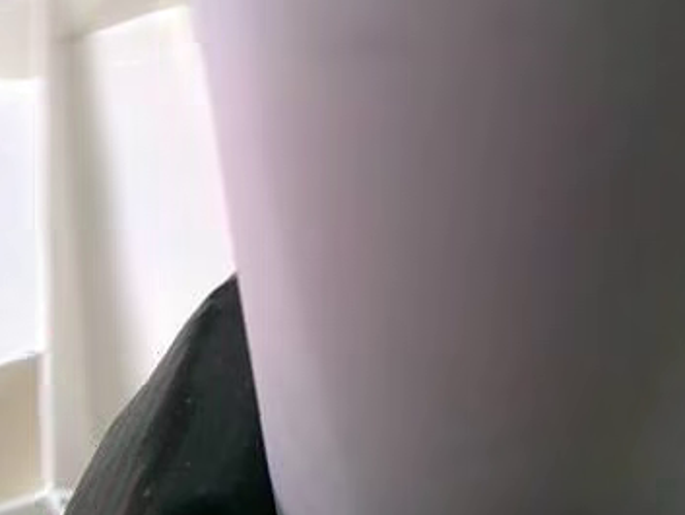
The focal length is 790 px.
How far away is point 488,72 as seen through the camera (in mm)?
45

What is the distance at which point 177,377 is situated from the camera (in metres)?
0.066

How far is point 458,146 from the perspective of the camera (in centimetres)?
4.8

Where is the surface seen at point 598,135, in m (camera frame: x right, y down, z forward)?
(0.015, -0.007, 0.045)

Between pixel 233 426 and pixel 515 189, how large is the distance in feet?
0.094

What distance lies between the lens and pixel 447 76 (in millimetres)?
45

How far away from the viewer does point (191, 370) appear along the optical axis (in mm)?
66

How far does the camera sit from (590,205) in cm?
4.8

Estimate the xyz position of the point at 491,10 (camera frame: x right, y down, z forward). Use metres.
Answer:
(0.008, -0.014, 0.043)

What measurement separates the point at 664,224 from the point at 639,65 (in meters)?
0.011

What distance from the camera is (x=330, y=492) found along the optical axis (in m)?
0.058

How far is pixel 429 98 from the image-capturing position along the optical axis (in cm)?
4.6

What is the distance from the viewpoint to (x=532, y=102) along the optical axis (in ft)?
0.147

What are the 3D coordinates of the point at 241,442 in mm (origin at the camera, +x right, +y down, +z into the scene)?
(-7, 14, 61)
